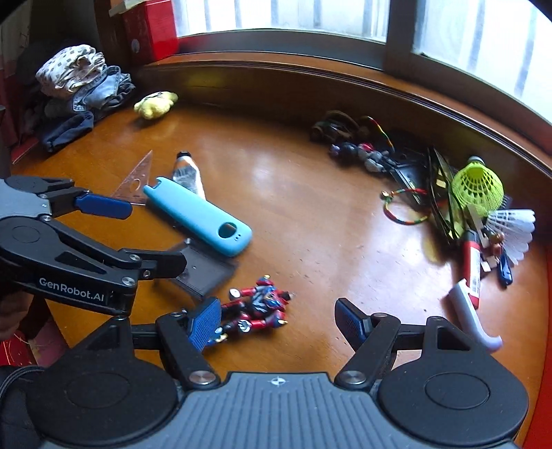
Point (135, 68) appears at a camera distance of 0.496 m.
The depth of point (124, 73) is 0.506 m.
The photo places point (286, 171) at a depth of 0.301 m.
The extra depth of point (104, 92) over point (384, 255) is 0.213 m.
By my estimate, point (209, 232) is 0.222 m from the camera.
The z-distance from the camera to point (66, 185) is 0.163 m.
